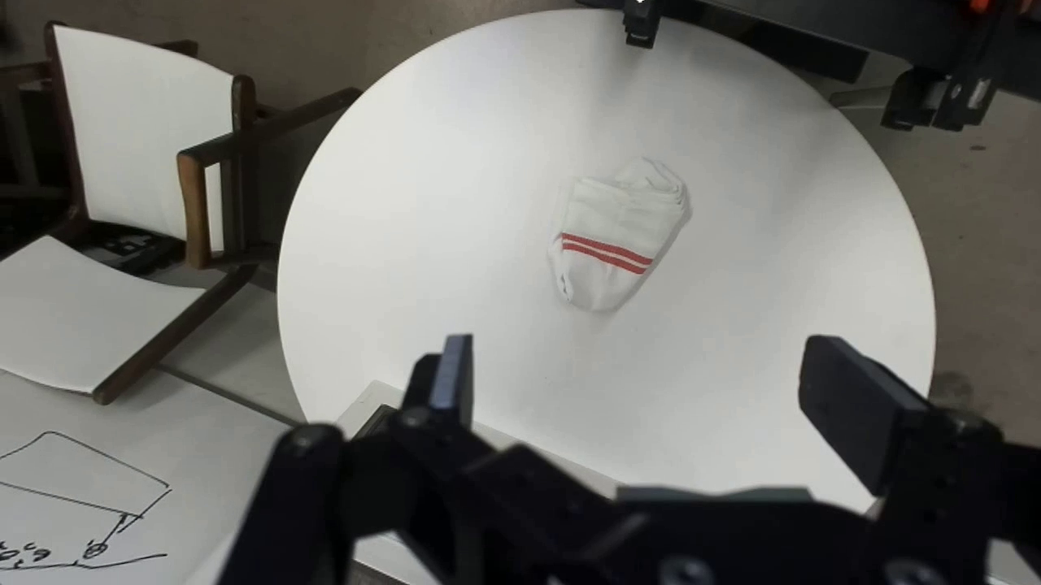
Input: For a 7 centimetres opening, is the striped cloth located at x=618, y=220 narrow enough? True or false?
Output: False.
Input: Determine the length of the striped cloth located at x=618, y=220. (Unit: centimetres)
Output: I'd put the striped cloth located at x=618, y=220 at 22.3 centimetres.
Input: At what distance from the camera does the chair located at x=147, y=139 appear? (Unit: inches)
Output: I'd estimate 54.1 inches.
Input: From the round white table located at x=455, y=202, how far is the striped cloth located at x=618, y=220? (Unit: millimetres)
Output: Straight line: 241 millimetres.
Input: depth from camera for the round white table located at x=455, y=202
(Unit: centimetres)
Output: The round white table located at x=455, y=202 sits about 87.2 centimetres away.
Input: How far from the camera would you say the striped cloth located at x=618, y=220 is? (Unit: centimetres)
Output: About 79.3 centimetres from the camera.
